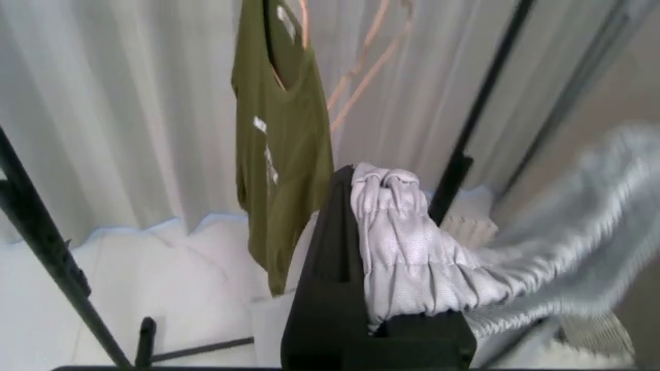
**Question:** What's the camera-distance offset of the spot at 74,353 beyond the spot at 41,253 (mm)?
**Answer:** 439

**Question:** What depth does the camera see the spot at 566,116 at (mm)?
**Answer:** 1305

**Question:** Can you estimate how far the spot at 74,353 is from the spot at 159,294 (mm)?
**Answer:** 258

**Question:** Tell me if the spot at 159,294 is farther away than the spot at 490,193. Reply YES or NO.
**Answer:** NO

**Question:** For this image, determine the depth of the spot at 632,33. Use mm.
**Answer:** 1102

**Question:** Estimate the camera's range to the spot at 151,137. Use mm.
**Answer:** 1098

